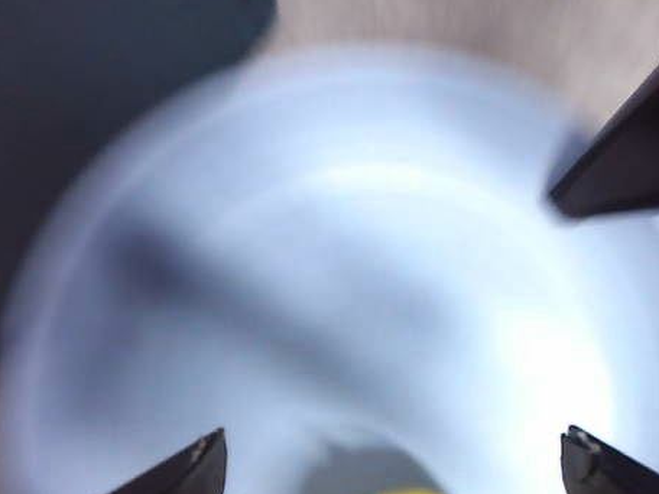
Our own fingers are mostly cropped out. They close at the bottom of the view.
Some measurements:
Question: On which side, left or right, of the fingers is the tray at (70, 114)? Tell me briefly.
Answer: Left, that's it.

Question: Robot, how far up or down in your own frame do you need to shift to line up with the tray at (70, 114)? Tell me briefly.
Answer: The tray at (70, 114) is 2.1 inches up.

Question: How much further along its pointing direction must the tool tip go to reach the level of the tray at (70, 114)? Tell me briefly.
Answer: 7.9 inches forward.

